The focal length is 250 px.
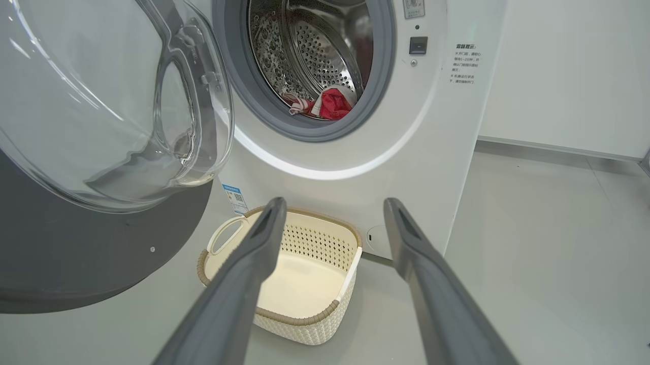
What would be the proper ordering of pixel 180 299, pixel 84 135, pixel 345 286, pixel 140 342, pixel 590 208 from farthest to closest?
pixel 590 208
pixel 180 299
pixel 140 342
pixel 345 286
pixel 84 135

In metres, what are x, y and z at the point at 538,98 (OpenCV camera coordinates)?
(0.634, -0.244, 0.720)

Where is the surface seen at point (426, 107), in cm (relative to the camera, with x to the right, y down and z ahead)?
(13.7, -9.9, 33.5)

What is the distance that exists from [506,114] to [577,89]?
0.581ft

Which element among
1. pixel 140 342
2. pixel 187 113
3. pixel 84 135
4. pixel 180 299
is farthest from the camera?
pixel 180 299

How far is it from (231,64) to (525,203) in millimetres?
804

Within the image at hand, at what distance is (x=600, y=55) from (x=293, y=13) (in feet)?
2.634

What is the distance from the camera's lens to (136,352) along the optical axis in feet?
1.479

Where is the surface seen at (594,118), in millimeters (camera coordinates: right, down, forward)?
(779, -179, 683)

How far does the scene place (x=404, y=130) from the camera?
375mm

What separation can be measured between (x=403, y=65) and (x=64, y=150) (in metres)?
0.361

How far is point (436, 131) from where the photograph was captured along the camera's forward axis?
341 mm

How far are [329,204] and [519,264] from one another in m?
0.437

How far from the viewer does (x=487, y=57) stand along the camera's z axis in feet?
0.886

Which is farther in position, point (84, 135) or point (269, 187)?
point (269, 187)

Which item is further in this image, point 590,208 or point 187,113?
point 590,208

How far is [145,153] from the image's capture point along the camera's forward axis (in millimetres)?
237

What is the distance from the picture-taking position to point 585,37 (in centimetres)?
59.0

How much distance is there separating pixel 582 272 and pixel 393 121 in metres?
0.540

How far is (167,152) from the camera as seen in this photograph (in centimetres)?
25.5

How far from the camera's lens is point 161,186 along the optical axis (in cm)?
26.4

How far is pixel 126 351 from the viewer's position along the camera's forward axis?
0.452 m

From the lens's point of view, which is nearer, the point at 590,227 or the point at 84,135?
the point at 84,135
